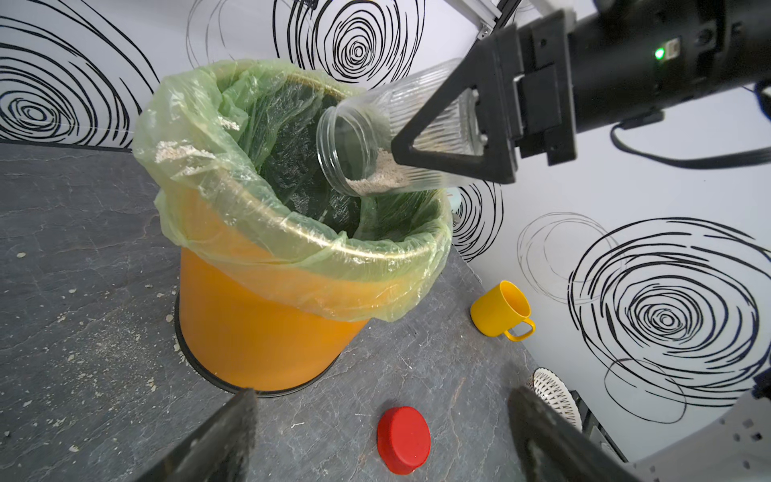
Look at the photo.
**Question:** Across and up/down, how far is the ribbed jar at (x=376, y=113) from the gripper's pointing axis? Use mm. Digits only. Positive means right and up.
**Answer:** -5, 79

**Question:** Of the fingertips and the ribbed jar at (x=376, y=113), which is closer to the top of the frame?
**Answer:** the ribbed jar at (x=376, y=113)

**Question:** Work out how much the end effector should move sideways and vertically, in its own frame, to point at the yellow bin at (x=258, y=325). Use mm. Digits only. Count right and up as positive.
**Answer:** -103, -69

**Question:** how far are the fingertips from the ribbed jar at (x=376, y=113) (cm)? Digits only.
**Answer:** 17.3

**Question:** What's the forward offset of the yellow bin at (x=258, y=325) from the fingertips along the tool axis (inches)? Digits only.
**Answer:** 4.3

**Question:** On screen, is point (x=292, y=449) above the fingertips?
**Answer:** no

